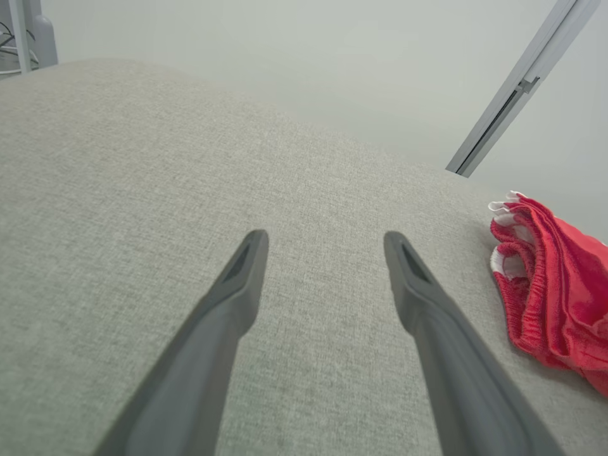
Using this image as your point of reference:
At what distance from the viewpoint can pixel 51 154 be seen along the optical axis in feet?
0.716

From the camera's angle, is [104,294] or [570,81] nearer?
[104,294]

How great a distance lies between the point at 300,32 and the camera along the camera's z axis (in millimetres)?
603

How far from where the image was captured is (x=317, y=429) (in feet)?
0.454

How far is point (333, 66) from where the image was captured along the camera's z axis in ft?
2.059

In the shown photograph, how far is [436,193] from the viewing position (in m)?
0.331

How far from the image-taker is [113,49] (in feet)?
2.366

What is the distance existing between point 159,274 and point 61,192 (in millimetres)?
86

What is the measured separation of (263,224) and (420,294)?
5.99 inches

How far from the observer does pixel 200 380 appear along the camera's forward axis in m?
0.065

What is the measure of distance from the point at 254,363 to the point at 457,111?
67.7cm

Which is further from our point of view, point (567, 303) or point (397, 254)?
point (567, 303)

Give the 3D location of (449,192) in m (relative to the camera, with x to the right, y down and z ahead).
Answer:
(0.171, -0.042, 0.348)

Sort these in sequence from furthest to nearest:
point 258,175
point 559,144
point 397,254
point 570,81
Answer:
1. point 559,144
2. point 570,81
3. point 258,175
4. point 397,254

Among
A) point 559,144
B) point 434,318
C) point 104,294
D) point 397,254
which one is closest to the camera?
point 434,318

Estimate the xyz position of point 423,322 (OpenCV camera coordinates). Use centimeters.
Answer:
(2.8, 2.2, 7.2)

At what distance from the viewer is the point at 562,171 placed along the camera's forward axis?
656 millimetres

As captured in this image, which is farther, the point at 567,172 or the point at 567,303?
the point at 567,172

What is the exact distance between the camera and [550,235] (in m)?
0.199

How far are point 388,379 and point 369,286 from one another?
0.057 meters

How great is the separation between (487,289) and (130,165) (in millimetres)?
277

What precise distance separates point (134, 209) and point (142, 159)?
54mm

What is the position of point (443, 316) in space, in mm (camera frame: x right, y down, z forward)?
(32, 20, 69)
